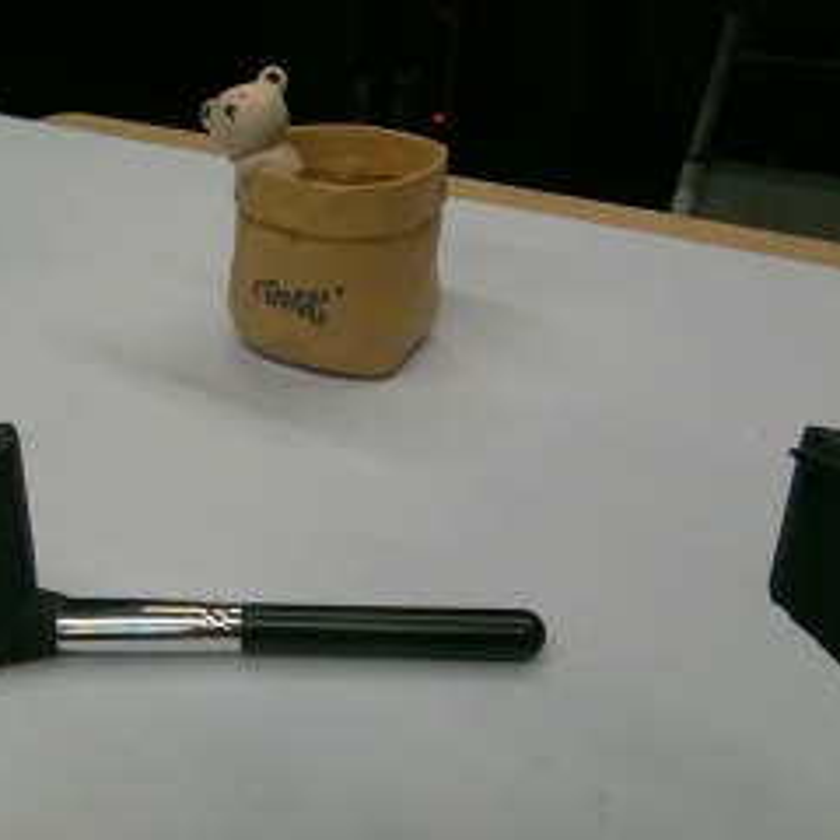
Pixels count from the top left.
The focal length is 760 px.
For my lab report, what is the width of the tan pot at (334,281), in cm?
=> 7.5 cm
how far away is the tan pot at (334,281) from the camera in this shot
(Unit: cm)
=> 26.7 cm
